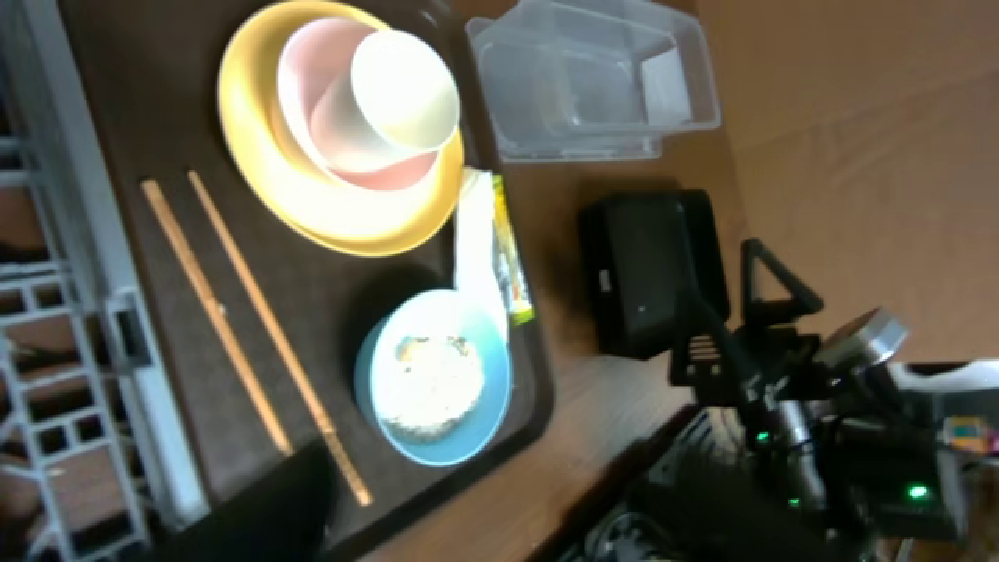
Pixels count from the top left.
Input: How far ahead, along the approach direction, is the white cup at (403, 86) from the gripper fingers in mm? No need to be exact. Answer in a sentence.
Output: That'd be 259 millimeters.
Input: How far ahead, along the approach direction, is the pale pink bowl at (314, 63) from the gripper fingers in mm? No need to be exact. Answer in a sentence.
Output: That'd be 278 millimeters.
Input: What would it take, sideways and vertically, for the arm to point at the white cup at (403, 86) in mm? No need to be exact. Answer in a sentence.
Output: Jog 61 millimeters to the left and 43 millimeters up.
Input: What is the lateral distance, with direction, from the gripper tips to the pale pink bowl at (314, 63) in mm? No need to be exact. Tell me briefly.
Output: 120 millimeters to the left.
